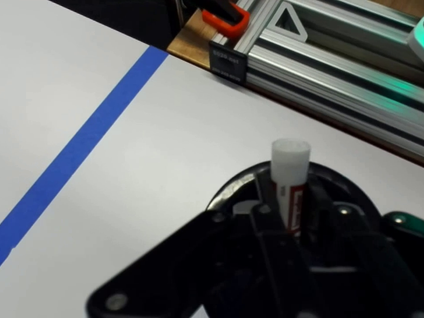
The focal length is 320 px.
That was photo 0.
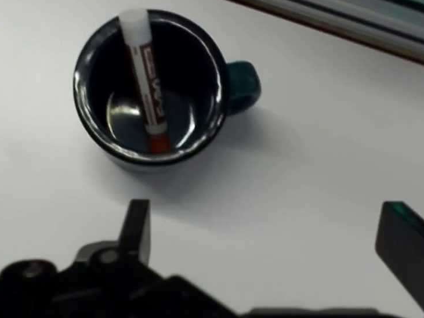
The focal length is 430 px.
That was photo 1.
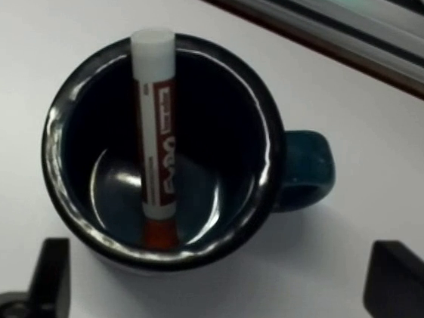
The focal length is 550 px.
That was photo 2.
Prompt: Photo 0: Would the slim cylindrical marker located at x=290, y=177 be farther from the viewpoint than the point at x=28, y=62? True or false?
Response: false

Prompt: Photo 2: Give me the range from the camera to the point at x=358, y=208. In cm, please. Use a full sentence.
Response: Along the camera's viewing axis, the point at x=358, y=208 is 33.7 cm out.

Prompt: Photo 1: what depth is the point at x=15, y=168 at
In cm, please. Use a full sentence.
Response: Looking through the camera, the point at x=15, y=168 is about 34.3 cm away.

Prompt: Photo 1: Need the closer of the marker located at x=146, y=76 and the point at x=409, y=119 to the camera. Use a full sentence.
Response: Of the marker located at x=146, y=76 and the point at x=409, y=119, the shallower in depth is the marker located at x=146, y=76.

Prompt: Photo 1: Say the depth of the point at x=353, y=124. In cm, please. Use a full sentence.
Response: From the lens, the point at x=353, y=124 is about 39.9 cm away.

